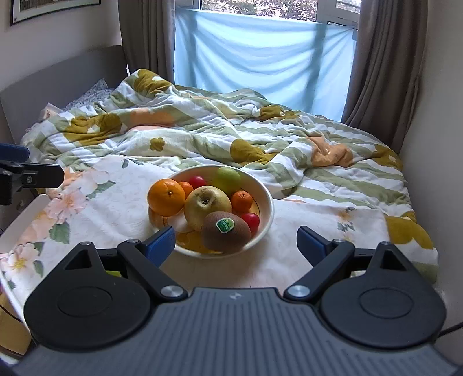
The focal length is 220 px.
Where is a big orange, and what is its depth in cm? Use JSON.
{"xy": [165, 197], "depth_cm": 29.3}
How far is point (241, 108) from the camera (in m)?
1.106
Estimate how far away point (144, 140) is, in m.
0.799
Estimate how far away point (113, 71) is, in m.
1.309
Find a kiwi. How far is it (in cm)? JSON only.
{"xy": [226, 231], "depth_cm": 24.7}
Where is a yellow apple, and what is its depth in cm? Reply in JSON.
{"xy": [207, 207], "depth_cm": 28.9}
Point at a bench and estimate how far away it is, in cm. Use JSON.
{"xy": [116, 202], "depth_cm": 35.6}
